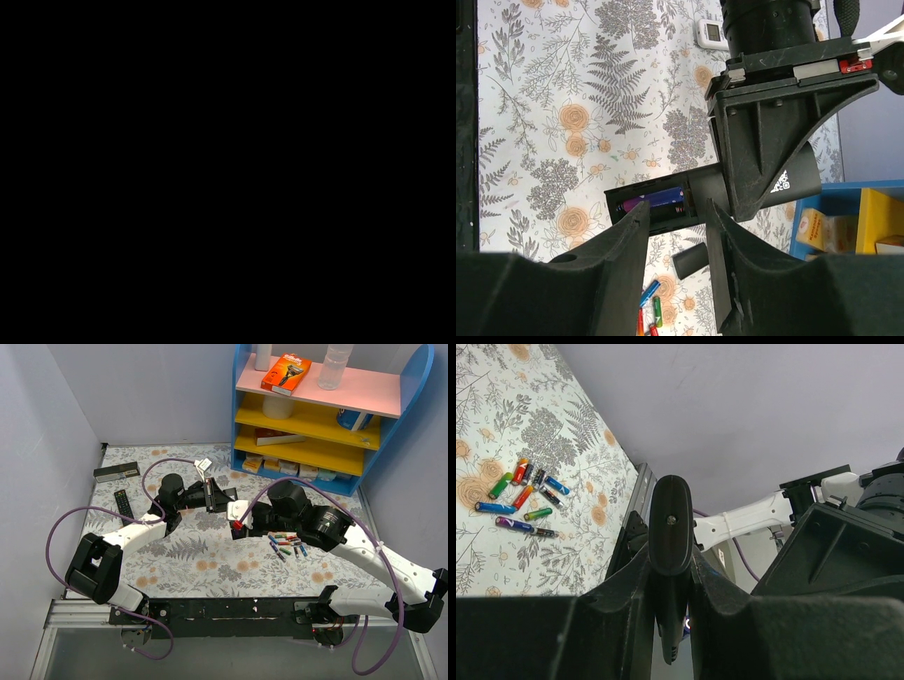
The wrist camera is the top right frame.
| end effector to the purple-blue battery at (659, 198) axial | 2.5cm |
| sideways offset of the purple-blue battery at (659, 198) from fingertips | 1.3cm to the left |
